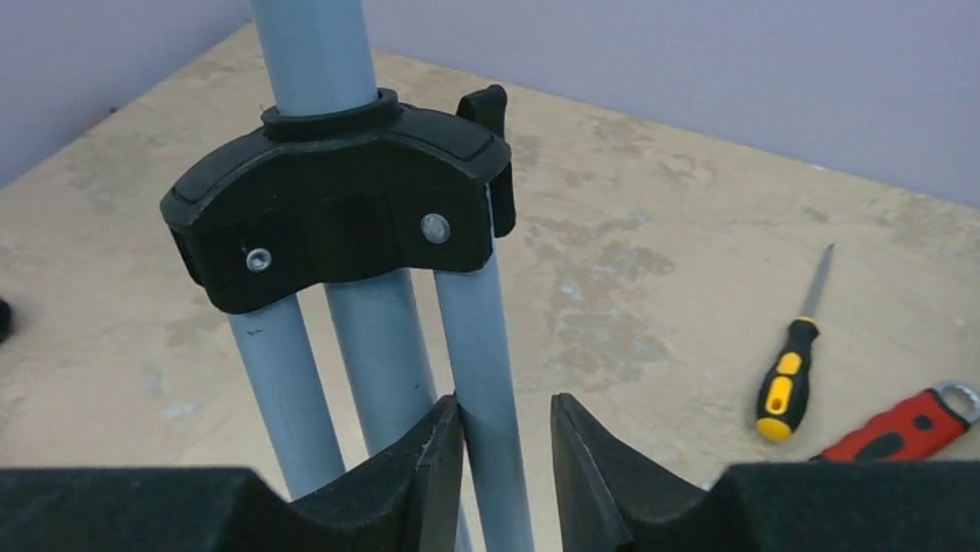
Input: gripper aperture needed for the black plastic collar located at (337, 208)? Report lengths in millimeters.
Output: 31 millimeters
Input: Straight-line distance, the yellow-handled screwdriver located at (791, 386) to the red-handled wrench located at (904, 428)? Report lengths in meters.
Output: 0.076 meters
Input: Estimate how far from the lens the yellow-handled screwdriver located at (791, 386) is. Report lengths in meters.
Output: 0.384 meters
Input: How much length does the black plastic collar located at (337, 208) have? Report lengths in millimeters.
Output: 60 millimeters
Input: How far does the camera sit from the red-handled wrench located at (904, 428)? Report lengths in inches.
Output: 14.9 inches
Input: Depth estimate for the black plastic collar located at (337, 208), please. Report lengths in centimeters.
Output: 10.9 centimeters
